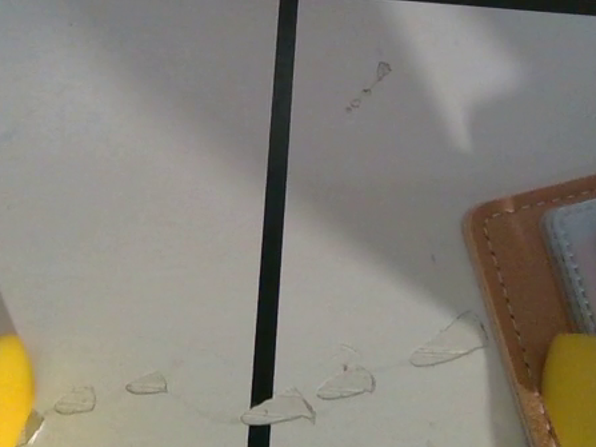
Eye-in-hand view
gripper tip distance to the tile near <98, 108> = 0.060 m.
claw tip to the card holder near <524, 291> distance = 0.047 m.
